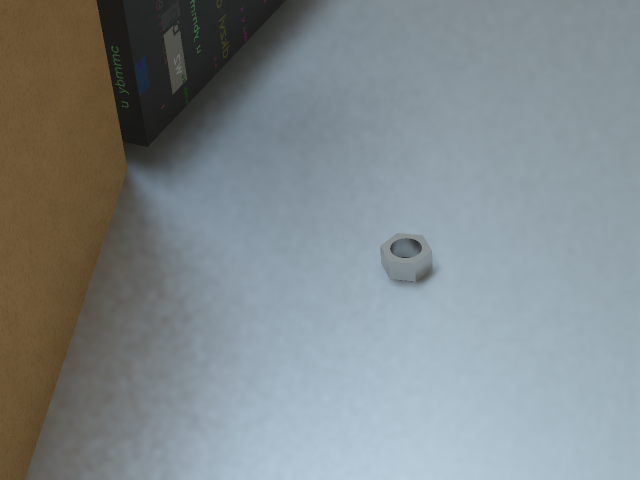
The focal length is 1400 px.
Pixel (414, 244) is at a depth of forty centimetres.
The z-distance from the camera to the nut @ (406, 249) is forty centimetres.
The camera is separated from pixel (272, 135) by forty-six centimetres.
The photo places pixel (633, 416) at a depth of thirty-five centimetres.
The camera sees pixel (86, 224) at a depth of forty centimetres.
